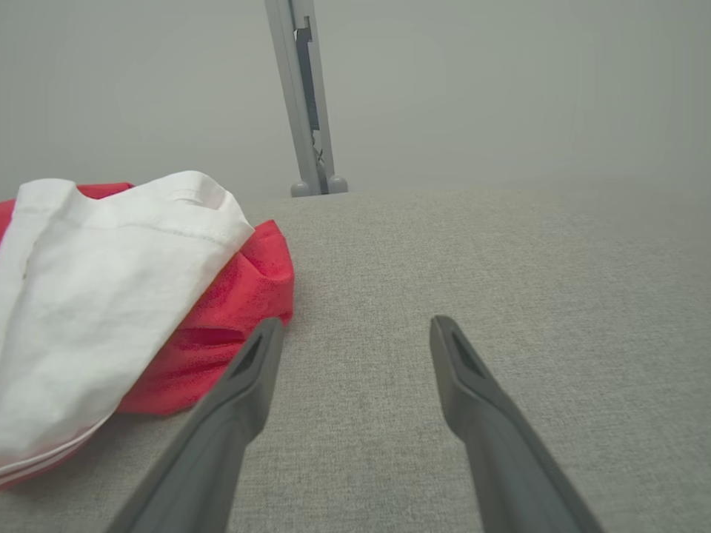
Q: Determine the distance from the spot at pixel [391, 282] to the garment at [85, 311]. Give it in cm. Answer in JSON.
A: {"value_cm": 17.2}
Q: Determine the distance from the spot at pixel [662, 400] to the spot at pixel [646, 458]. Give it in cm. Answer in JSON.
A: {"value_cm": 3.7}
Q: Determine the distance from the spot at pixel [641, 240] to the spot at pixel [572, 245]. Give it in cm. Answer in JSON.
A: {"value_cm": 5.7}
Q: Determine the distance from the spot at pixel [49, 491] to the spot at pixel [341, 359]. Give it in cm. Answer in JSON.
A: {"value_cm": 14.8}
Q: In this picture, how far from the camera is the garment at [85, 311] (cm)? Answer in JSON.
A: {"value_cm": 14.8}
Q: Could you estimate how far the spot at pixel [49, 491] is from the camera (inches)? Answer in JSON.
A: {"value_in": 6.0}
